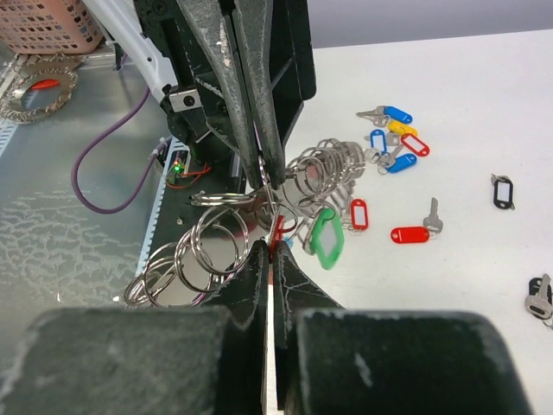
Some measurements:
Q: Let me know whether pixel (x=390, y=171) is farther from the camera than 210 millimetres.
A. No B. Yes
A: B
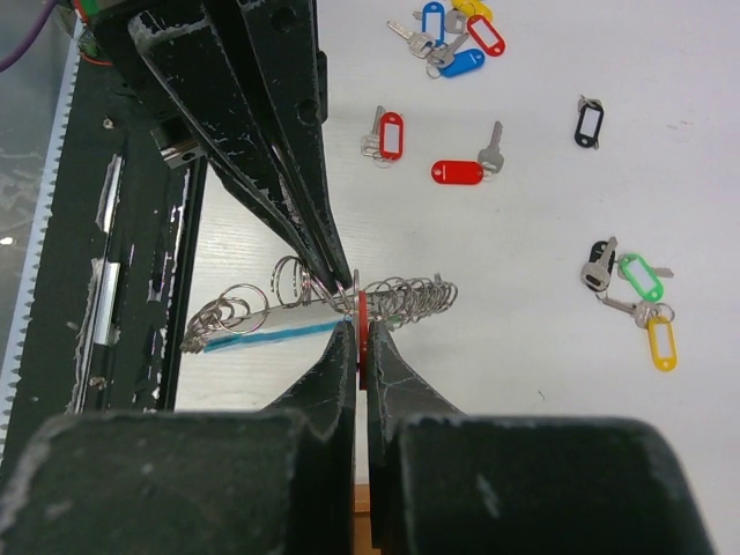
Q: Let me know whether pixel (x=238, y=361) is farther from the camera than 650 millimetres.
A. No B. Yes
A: A
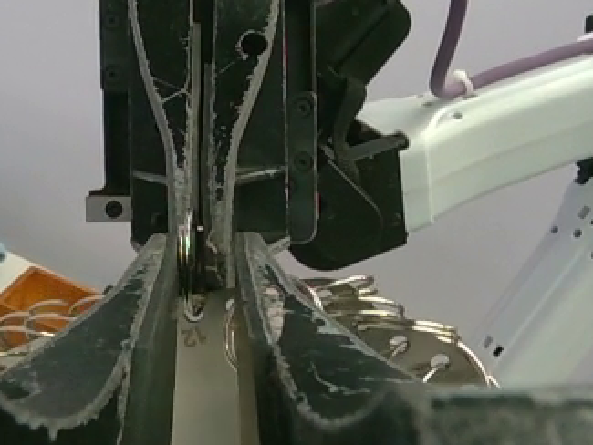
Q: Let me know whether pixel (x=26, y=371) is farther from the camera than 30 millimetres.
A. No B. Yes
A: B
